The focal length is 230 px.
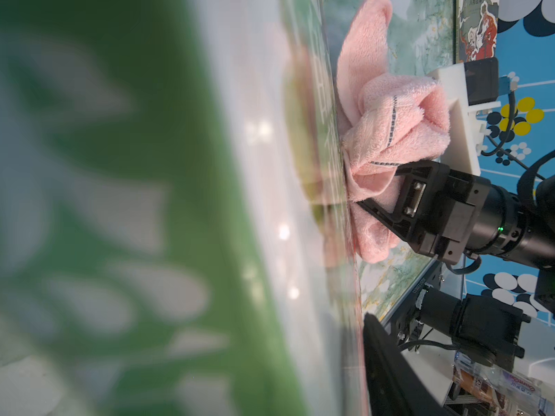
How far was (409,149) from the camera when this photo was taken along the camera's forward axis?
155 mm

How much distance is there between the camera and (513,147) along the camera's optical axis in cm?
45.3

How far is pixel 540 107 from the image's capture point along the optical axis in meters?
0.404

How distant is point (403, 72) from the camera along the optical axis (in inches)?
10.62

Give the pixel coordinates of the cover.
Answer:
[143,216]

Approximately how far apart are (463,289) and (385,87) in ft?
2.373

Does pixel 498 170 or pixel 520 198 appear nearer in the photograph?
pixel 520 198

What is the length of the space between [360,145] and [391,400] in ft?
0.440

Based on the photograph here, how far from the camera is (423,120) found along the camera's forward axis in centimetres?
15.5

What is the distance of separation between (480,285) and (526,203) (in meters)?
0.585

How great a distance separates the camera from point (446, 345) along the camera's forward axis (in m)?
0.366

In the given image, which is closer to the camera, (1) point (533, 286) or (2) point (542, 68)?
(2) point (542, 68)

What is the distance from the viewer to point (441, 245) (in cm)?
16.0

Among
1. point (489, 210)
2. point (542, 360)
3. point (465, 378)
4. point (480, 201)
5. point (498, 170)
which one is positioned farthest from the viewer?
point (465, 378)

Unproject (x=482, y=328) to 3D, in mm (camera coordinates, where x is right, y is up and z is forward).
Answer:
(314, -173, 327)

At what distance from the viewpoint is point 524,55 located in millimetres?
402

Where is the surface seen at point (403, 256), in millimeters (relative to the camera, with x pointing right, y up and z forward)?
(205, -74, 359)

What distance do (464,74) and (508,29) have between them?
488 millimetres
